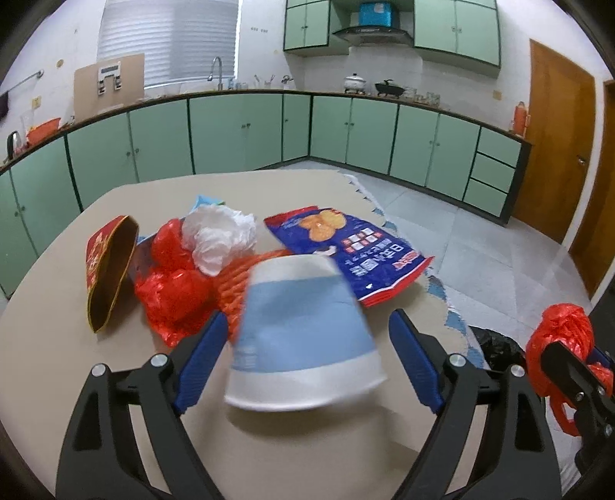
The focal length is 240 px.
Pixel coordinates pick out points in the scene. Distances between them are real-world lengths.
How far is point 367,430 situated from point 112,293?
20.2 cm

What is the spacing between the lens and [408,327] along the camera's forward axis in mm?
91

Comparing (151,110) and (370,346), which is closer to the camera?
(370,346)

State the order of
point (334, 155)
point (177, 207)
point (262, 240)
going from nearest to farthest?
1. point (262, 240)
2. point (177, 207)
3. point (334, 155)

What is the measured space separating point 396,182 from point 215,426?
7.463ft

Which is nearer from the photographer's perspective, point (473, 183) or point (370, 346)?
point (370, 346)

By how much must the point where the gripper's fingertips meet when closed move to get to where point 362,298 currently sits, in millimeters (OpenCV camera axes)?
(32, -7, 10)

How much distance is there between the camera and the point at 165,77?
1.310 m

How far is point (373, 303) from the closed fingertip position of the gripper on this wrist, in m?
0.039

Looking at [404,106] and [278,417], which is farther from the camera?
[404,106]

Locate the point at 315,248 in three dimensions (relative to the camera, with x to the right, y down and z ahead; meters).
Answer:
(0.004, -0.004, 0.188)

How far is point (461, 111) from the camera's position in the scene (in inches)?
67.35

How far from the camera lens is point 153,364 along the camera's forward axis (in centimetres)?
6.2

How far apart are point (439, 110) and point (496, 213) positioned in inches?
39.08

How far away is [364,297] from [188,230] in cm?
13.1

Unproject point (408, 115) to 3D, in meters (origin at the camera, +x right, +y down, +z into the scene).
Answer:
(0.846, -1.178, 1.665)

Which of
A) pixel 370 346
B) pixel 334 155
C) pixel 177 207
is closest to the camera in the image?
pixel 370 346

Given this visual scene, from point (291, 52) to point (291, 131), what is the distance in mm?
1264

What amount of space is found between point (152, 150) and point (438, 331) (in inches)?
66.76

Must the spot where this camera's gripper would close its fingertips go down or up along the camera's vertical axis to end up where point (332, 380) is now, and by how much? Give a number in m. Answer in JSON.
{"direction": "down", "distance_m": 0.020}

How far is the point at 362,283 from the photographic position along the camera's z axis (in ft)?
0.518

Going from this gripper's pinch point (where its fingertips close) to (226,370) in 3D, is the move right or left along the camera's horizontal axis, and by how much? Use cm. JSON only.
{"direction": "left", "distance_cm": 5.3}

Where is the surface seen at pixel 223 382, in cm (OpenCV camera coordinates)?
(-5.3, 8.0, 12.3)

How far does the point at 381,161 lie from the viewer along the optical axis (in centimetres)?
204.0

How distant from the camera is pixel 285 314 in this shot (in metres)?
0.107

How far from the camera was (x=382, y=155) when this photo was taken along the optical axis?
6.565 feet

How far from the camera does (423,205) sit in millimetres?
1696
